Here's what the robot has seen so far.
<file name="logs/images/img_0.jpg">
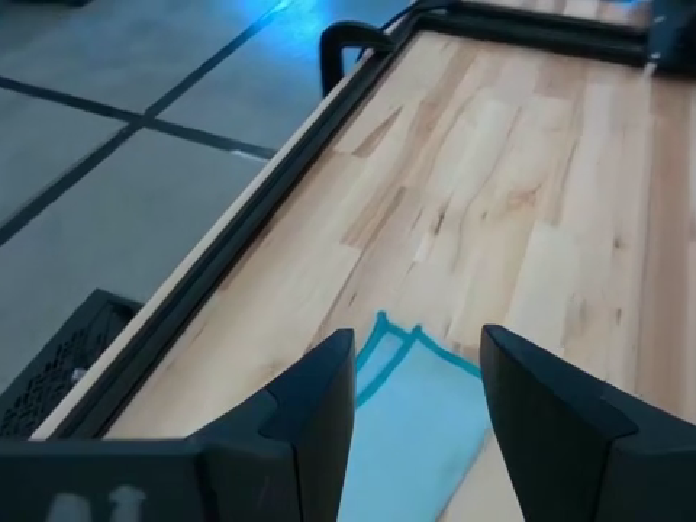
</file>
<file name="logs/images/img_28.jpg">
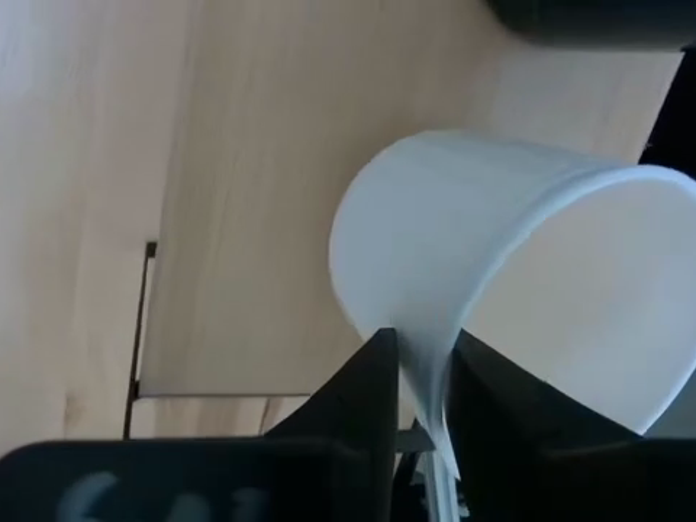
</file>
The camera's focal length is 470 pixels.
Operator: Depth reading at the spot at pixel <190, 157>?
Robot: About 15.2 centimeters from the camera.
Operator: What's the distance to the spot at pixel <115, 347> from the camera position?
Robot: I'd estimate 31.2 centimeters.
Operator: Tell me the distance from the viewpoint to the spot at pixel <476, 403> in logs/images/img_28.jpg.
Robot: 7.7 centimeters from the camera.
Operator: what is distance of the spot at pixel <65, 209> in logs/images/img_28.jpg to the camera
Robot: I'd estimate 27.7 centimeters.
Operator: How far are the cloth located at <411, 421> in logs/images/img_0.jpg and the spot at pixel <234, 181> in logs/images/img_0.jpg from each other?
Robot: Roughly 160.0 centimeters in a straight line.
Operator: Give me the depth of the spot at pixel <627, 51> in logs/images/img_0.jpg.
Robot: Maybe 58.6 centimeters.
